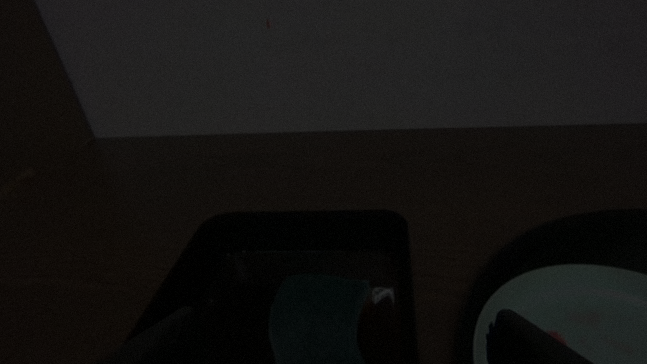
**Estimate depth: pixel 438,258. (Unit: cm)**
34.9

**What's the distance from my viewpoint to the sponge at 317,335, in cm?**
25.6

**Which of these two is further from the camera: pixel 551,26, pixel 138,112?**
pixel 138,112

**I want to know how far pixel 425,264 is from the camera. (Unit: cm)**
34.5

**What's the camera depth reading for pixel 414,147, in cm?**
54.8

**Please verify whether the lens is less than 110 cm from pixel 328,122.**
yes

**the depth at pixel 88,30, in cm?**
60.7

